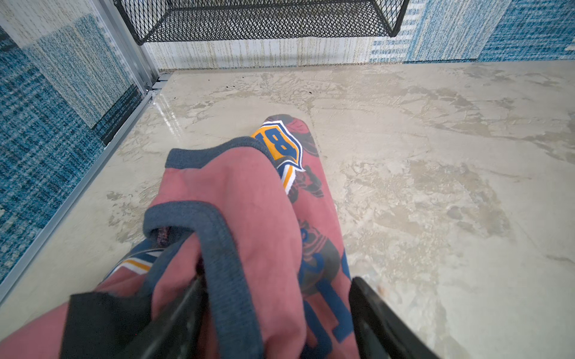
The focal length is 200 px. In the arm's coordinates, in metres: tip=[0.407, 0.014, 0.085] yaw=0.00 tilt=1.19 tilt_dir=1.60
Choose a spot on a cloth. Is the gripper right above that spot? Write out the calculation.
Cloth: at (222, 214)
Spot straight below the gripper: (275, 290)
Offset right in the picture ~ -0.026 m
Offset up in the picture ~ 0.029 m
Picture right, in the arm's axes = (cos(yaw), sin(yaw)) = (cos(0.00), sin(0.00)) = (1.000, 0.000)
Picture up, in the arm's axes = (-sin(yaw), cos(yaw)) = (0.000, 1.000)
Move = offset right * picture right + offset up * picture up = -0.026 * (1.000, 0.000) + 0.029 * (0.000, 1.000) = (-0.026, 0.029) m
Target = tip + move = (0.407, 0.014) + (-0.026, 0.029) = (0.381, 0.043) m
Distance to move = sqrt((-0.026)**2 + 0.029**2) = 0.039 m
Lined up (within 0.02 m)? 0.039 >= 0.02, so no
